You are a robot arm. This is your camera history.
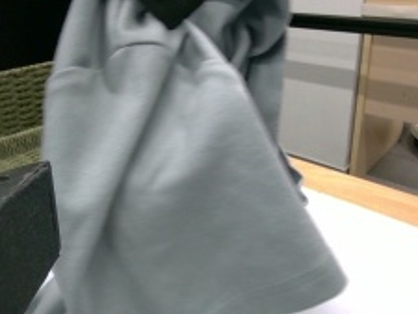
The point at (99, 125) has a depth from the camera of 7.6 in.
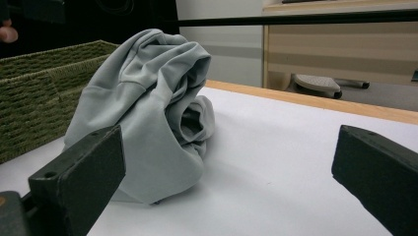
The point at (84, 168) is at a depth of 2.6 in.
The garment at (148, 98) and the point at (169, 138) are 1.7 in apart.
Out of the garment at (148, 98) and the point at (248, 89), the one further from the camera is the point at (248, 89).
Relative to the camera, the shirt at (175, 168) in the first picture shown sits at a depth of 7.4 in.
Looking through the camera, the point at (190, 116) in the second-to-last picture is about 7.5 in away.
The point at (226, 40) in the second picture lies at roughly 62.5 in from the camera.
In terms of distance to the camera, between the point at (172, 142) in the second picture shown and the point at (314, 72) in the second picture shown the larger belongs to the point at (314, 72) in the second picture shown.
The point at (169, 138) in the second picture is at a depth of 8.2 in.
